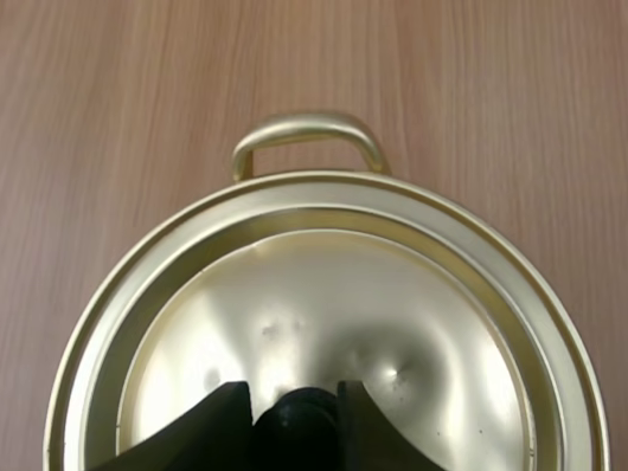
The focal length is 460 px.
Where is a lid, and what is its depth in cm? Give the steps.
Pixel: (300, 278)
Edges: (103, 285), (588, 360)
Size in the image = √((588 - 103)² + (360 - 285)²) = 491 px
Real size ≈ 14.6 cm
Distance = focal length · real size / size in the image = 460 · 14.6 / 491 = 13.7 cm
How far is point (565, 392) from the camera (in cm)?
12.7
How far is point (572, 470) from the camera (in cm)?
12.6
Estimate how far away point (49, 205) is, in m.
0.25
